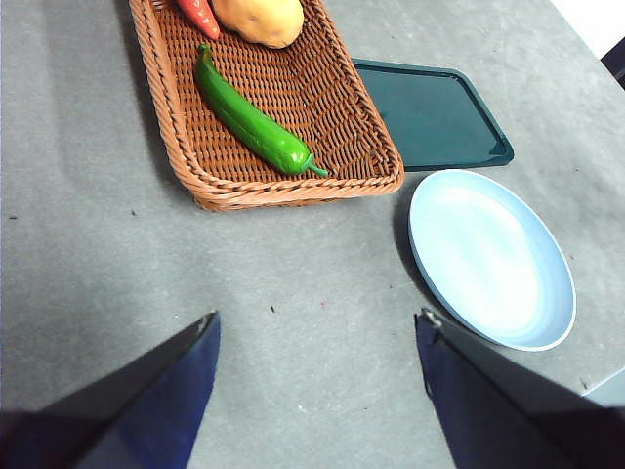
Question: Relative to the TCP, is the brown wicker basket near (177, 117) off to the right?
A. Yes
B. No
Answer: B

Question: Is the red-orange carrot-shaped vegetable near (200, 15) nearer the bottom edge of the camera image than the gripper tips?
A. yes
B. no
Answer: B

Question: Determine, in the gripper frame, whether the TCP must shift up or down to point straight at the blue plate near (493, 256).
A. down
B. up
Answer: A

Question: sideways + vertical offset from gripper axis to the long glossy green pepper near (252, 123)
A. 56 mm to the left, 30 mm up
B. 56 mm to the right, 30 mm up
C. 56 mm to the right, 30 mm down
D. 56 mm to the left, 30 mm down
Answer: A

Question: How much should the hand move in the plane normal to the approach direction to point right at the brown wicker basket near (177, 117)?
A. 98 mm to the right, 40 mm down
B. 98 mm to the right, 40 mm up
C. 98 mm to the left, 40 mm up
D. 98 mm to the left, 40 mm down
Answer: C

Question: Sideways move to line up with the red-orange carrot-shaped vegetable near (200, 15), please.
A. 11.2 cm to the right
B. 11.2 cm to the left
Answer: B

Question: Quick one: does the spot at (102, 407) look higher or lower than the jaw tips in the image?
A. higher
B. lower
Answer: B

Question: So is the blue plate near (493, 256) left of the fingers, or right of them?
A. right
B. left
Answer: A

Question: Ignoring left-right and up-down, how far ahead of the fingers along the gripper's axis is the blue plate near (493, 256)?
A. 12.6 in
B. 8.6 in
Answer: A

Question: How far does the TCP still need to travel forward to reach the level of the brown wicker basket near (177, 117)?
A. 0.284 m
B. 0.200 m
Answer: B

